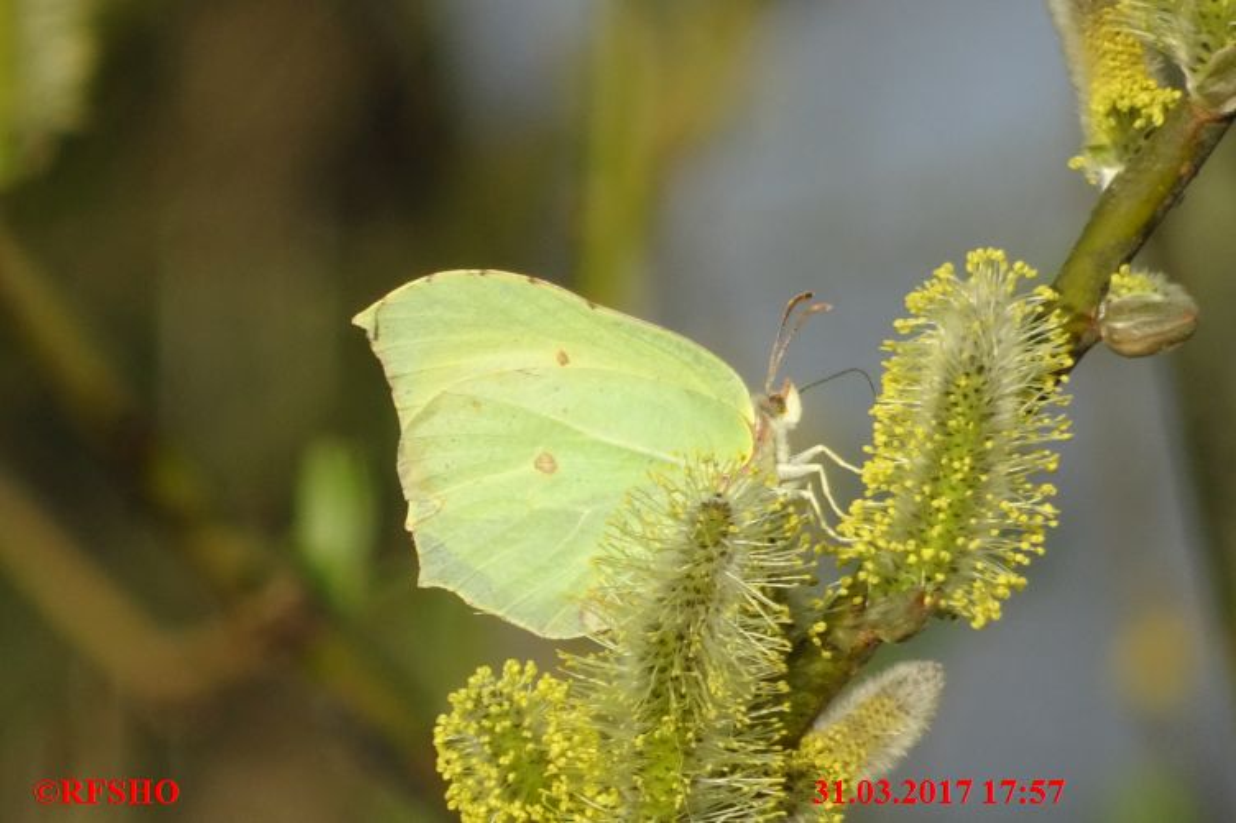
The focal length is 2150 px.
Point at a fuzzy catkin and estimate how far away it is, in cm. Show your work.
Position in the image: (962, 442)
Edges: (932, 606), (1001, 252)
Size in the image = √((1001 − 932)² + (606 − 252)²) = 361 px
Actual size ≈ 2.3 cm
Distance from the camera = focal length × actual size / size in the image = 2150 × 2.3 / 361 = 13.7 cm
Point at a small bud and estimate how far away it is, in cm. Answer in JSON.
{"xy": [1146, 314], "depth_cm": 13.0}
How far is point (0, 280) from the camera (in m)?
0.176
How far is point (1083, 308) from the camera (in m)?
0.133
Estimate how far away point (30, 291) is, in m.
0.178
